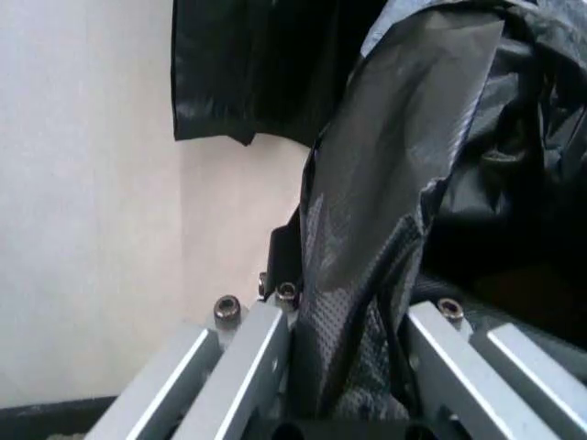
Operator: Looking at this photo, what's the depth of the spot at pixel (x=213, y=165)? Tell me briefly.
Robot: That's 0.383 m.
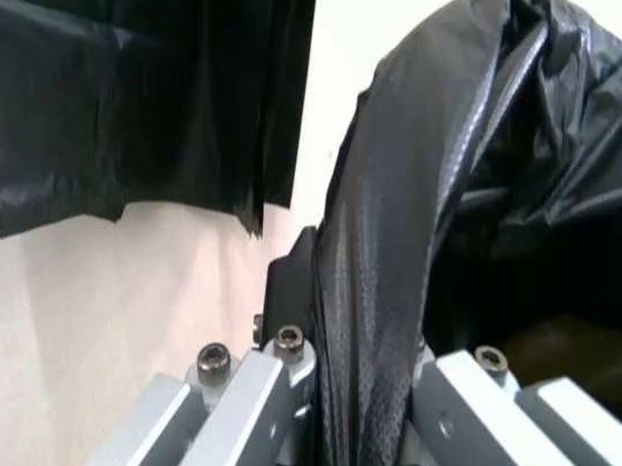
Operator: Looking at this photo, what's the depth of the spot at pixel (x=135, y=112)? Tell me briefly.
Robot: That's 0.317 m.
